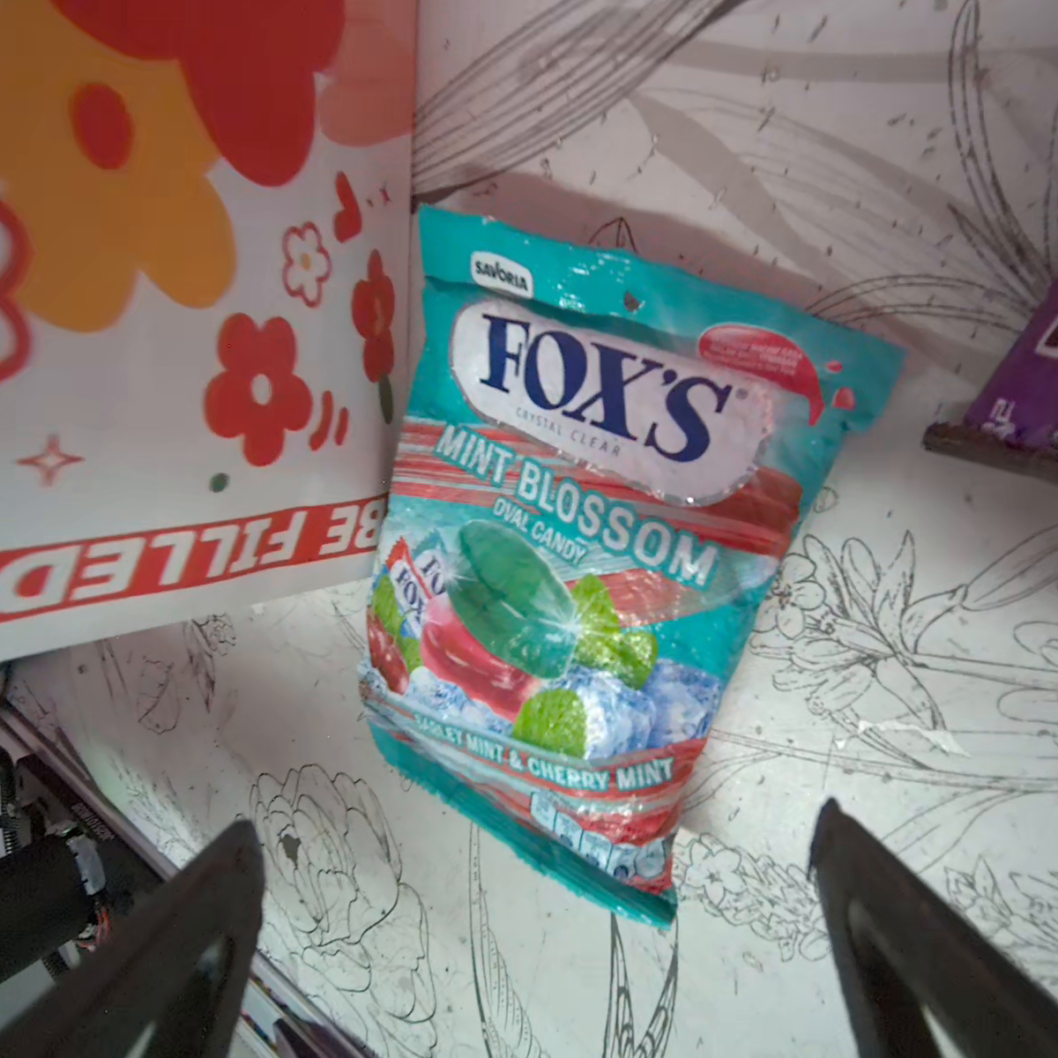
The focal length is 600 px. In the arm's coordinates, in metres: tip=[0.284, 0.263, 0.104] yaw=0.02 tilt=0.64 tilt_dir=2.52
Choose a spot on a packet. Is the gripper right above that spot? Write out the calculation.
Packet: pixel (631, 416)
Where the gripper would land: (669, 714)
Error right in the picture ≈ -0.010 m
Error up in the picture ≈ 0.069 m
Picture right, in the arm's axes = (cos(yaw), sin(yaw)) = (cos(0.02), sin(0.02)) = (1.000, 0.020)
Picture up, in the arm's axes = (-sin(yaw), cos(yaw)) = (-0.020, 1.000)
Move = error right × picture right + error up × picture up = -0.010 × (1.000, 0.020) + 0.069 × (-0.020, 1.000) = (-0.011, 0.069) m
Target = tip + move = (0.284, 0.263) + (-0.011, 0.069) = (0.273, 0.332) m
Distance to move = √((-0.011)² + 0.069²) = 0.070 m
Lined up (within 0.02 m)? 0.070 ≥ 0.02, so no
